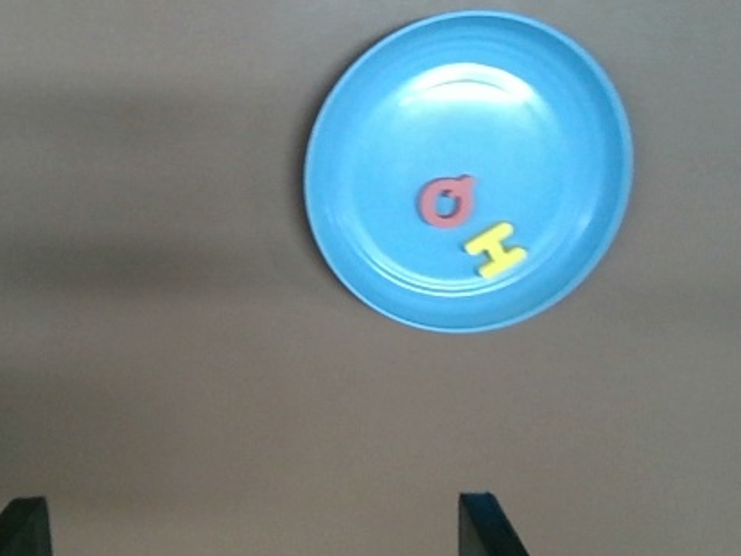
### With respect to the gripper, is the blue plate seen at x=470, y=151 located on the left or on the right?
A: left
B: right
B: right

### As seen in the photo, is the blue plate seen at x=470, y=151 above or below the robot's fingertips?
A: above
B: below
A: above

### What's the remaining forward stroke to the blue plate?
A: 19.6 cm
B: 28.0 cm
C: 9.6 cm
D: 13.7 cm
B: 28.0 cm

